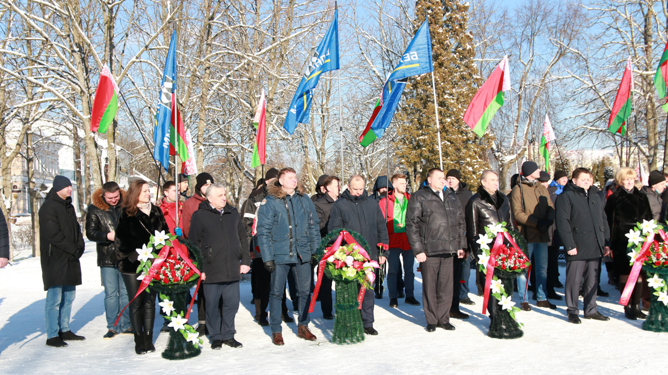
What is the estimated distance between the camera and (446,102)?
86.5 ft

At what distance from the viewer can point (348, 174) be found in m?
38.1

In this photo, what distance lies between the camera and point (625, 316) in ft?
23.3

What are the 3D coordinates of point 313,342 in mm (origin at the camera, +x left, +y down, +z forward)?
(234, 1799, 6262)

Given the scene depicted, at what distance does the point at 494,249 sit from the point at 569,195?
1.62 meters

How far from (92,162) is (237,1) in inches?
325

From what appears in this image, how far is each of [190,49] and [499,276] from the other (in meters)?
15.5

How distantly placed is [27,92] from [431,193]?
15637 millimetres

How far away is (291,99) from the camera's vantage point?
23.5 m

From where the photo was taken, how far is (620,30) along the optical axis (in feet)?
75.8

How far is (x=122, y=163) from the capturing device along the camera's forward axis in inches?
1164

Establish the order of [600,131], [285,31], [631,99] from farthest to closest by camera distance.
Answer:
[600,131]
[285,31]
[631,99]

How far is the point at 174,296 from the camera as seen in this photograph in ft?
18.9

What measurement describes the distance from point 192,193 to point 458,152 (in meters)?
14.2

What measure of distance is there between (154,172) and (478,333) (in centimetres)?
3408

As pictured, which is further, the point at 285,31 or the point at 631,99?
the point at 285,31

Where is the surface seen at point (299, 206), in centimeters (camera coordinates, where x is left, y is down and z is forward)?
(40, 23, 639)

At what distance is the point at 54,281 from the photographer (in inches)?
246

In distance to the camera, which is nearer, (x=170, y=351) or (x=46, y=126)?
(x=170, y=351)

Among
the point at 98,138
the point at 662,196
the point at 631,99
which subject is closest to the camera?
the point at 662,196

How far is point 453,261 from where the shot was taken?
288 inches

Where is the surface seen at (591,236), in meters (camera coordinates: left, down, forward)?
(-3.30, 0.63, 6.93)

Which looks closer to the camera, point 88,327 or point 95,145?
point 88,327
